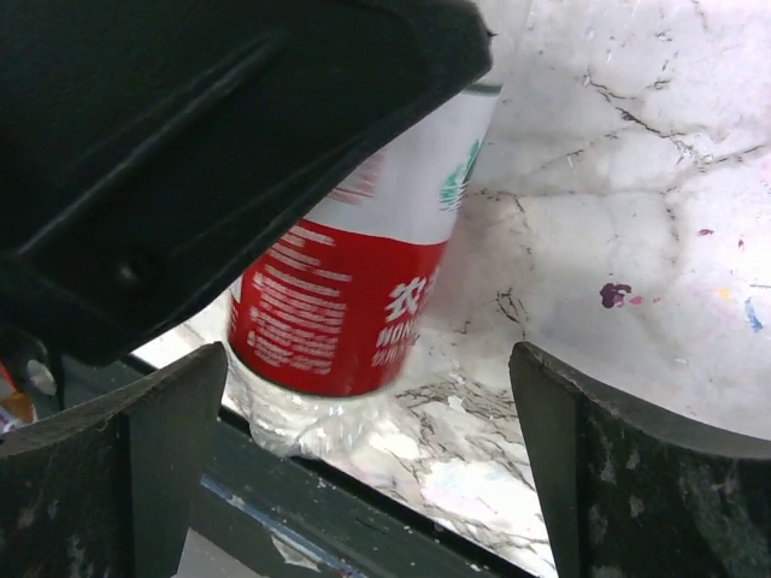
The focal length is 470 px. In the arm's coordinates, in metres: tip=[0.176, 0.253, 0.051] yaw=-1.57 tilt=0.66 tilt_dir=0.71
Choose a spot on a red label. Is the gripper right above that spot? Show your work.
Red label: at (325, 313)
Going straight down, the gripper lands at: (370, 354)
Gap right in the image: about 0.002 m
Gap up in the image: about 0.024 m
Image right, in the arm's axes = (cos(yaw), sin(yaw)) = (cos(-1.57), sin(-1.57)) = (0.001, -1.000)
Image up, in the arm's axes = (-sin(yaw), cos(yaw)) = (1.000, 0.001)
Move = gap right * image right + gap up * image up = 0.002 * (0.001, -1.000) + 0.024 * (1.000, 0.001) = (0.024, -0.002) m
Goal = tip + move = (0.176, 0.253) + (0.024, -0.002) = (0.200, 0.251) m
Length of the move = sqrt(0.024^2 + (-0.002)^2) = 0.024 m
Lined up (within 0.02 m)? 0.024 >= 0.02, so no
